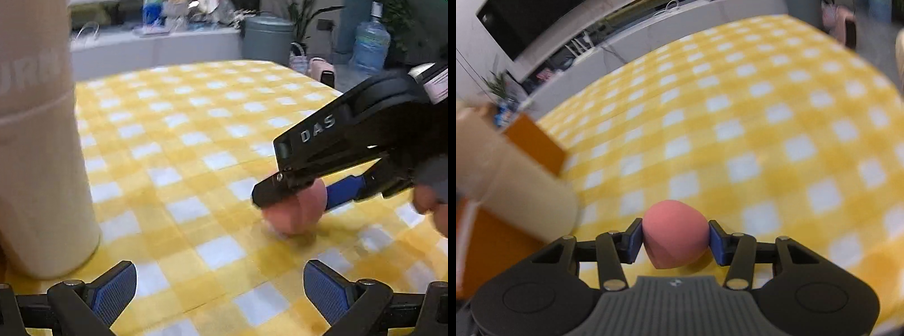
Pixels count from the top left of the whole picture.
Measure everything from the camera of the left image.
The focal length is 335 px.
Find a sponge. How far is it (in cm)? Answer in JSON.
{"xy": [296, 210], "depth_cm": 24.3}
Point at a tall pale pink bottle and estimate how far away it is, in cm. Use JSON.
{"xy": [21, 138], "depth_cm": 16.6}
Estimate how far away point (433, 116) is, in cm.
14.3
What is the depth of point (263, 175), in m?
0.350
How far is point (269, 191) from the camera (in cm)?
24.2
